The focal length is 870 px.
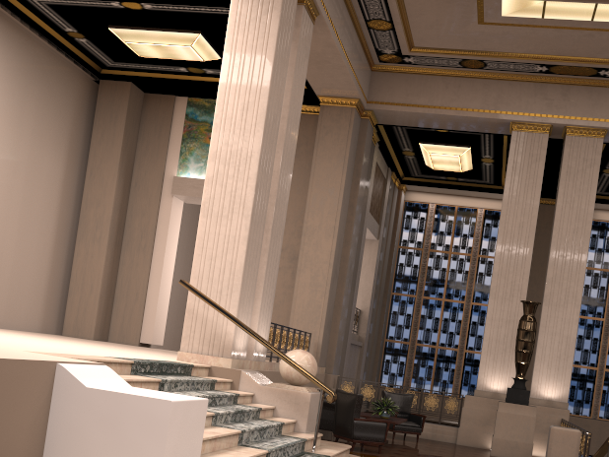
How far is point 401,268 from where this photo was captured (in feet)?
81.0

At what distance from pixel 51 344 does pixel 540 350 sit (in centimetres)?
965

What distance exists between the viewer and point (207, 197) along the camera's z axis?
37.7 ft

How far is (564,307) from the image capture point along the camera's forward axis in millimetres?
16472

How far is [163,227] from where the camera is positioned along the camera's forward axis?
60.8ft

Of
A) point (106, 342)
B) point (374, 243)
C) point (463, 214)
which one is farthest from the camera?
point (463, 214)

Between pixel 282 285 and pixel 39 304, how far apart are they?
4.86 meters

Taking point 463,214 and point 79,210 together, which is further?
point 463,214

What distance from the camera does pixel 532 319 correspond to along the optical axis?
600 inches

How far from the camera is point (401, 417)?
51.7 ft

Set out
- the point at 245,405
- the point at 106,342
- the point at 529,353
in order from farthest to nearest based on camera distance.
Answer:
the point at 106,342 → the point at 529,353 → the point at 245,405

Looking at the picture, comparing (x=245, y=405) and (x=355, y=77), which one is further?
(x=355, y=77)

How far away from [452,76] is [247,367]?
841 centimetres

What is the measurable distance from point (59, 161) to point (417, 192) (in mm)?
10881

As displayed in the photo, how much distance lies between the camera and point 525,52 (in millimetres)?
16354

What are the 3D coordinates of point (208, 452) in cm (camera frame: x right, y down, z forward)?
(-85, 196, 746)

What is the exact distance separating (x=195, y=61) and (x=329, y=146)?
3.01m

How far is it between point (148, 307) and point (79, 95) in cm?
455

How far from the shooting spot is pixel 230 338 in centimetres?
1110

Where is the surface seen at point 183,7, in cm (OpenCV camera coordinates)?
(-193, -350, 1444)

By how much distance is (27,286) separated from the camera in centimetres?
1677

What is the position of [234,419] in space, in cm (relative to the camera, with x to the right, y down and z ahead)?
(-76, 203, 913)

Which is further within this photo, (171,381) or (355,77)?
(355,77)
